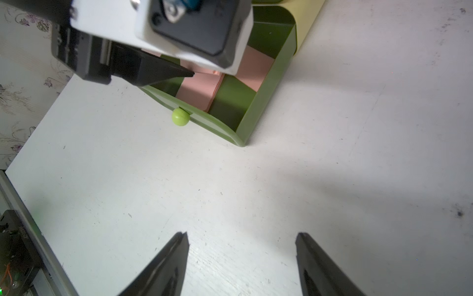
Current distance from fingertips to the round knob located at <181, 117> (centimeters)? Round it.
approx 17 centimeters
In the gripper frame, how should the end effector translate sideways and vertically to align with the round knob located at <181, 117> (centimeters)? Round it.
left: 8 centimeters, up: 2 centimeters
